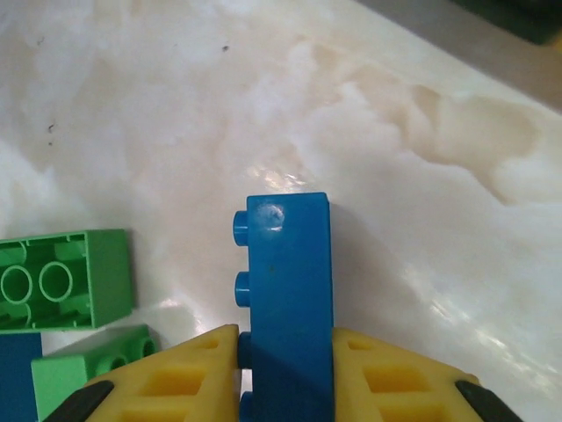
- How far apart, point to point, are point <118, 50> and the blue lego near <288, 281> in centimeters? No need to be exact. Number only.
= 12
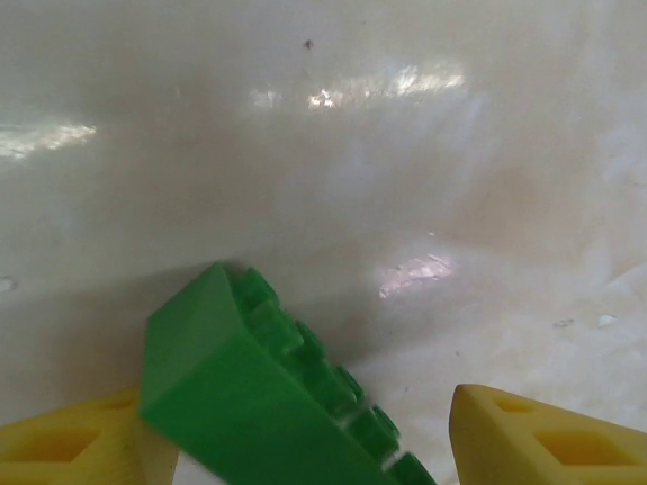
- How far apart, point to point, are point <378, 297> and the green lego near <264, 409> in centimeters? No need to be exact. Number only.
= 4
